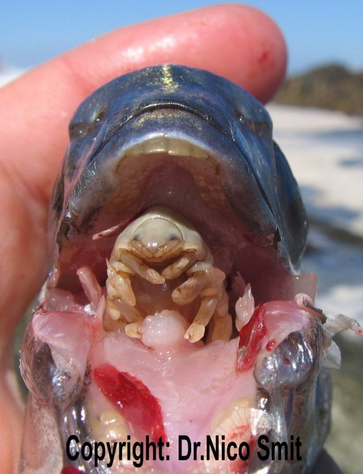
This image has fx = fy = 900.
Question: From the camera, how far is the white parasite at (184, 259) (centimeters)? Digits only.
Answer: 17.5

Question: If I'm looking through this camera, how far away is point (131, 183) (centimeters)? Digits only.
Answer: 17.3

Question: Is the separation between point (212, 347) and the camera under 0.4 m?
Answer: yes

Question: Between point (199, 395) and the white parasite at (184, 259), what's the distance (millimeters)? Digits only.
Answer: 26

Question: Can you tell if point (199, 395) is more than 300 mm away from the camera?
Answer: no

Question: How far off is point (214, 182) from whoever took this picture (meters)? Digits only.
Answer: 0.173

